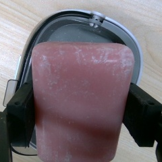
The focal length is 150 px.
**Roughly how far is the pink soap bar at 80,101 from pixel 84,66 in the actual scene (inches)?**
0.7 inches

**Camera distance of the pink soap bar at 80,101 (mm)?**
76 millimetres

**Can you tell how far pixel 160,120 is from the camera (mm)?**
76 millimetres

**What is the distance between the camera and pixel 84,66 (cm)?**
7.1 centimetres

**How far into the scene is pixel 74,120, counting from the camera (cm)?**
8.0 centimetres

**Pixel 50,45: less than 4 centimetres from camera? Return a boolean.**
false

